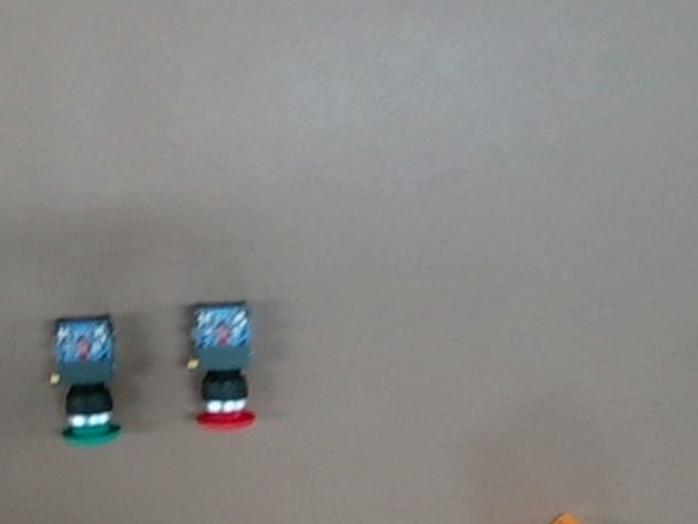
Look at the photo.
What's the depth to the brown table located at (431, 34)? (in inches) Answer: 21.0 inches
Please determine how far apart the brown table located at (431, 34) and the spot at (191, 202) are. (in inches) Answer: 7.0 inches
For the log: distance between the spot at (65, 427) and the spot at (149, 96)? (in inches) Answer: 8.6 inches
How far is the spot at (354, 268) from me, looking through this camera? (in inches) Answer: 21.5 inches
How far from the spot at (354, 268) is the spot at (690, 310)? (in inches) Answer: 8.7 inches
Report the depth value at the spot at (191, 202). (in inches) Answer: 20.8 inches
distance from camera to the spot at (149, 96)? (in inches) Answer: 20.3 inches
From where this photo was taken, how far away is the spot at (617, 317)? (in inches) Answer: 22.5 inches
